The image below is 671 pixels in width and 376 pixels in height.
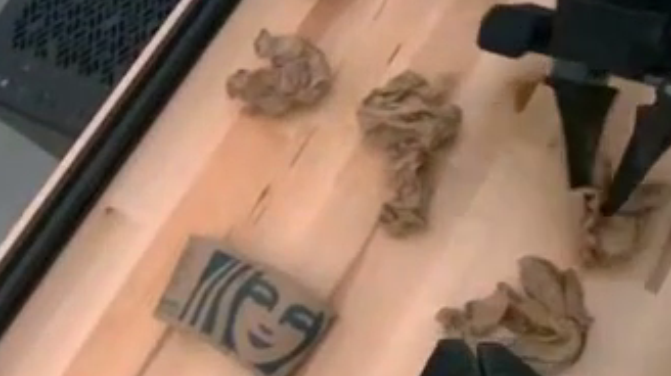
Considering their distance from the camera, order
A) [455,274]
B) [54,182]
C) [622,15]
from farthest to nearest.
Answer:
[54,182] → [455,274] → [622,15]

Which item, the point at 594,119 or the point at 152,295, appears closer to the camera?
the point at 594,119

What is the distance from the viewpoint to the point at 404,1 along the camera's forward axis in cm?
50.0

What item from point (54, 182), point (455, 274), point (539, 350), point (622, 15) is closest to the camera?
point (622, 15)

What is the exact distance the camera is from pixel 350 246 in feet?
1.434

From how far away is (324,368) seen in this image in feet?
1.346

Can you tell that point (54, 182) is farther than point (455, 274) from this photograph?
Yes

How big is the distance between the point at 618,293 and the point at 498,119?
0.464 feet

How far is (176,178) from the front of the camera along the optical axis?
482 millimetres

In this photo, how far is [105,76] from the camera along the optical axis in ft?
2.504

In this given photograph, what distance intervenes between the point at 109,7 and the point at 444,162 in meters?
0.513

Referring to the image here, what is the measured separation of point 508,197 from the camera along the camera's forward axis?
16.81 inches

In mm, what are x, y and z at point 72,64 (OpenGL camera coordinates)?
(-282, 132, -780)

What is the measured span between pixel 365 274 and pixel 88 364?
0.190 m

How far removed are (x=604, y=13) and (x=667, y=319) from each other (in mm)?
193

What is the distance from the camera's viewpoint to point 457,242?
16.66 inches

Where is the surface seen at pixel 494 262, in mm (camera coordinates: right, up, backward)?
(101, -47, -413)

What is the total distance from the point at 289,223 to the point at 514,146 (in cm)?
15.9

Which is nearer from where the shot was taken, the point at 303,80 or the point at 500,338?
the point at 500,338

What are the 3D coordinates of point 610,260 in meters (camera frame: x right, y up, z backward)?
(0.173, -0.045, -0.398)

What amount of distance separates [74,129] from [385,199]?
0.434m

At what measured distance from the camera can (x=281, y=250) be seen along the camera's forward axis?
44.6 cm

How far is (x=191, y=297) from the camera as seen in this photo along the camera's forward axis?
422 millimetres
